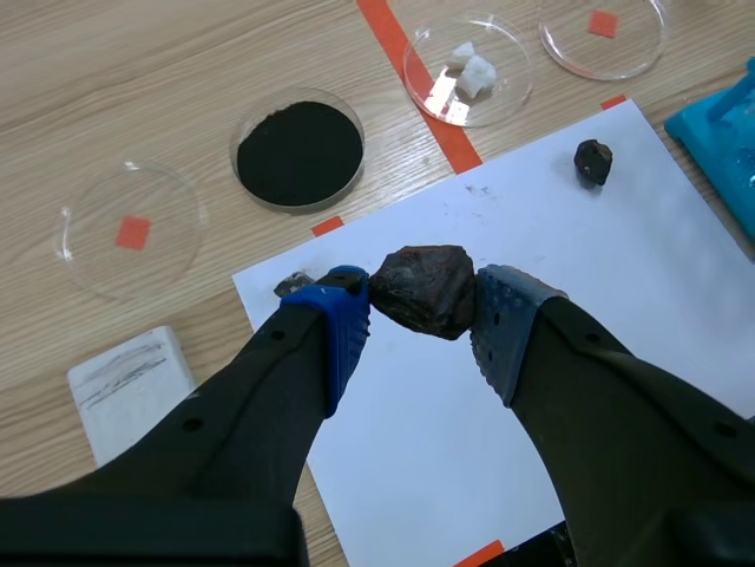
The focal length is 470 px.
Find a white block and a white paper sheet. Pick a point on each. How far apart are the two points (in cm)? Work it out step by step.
White block: pixel (129, 376), depth ≈ 25.8 cm
White paper sheet: pixel (471, 390), depth ≈ 26.7 cm
Difference across the image ≈ 19.3 cm
Depth difference = 26.7 − 25.8 = 0.9 cm
Straight-line distance = √(difference across the image² + depth difference²) = √(19.3² + 0.9²) = 19.3 cm
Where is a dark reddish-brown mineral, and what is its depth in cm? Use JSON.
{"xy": [424, 288], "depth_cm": 13.0}
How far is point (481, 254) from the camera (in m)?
0.290
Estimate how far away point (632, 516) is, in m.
0.079
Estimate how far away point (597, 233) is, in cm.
29.4
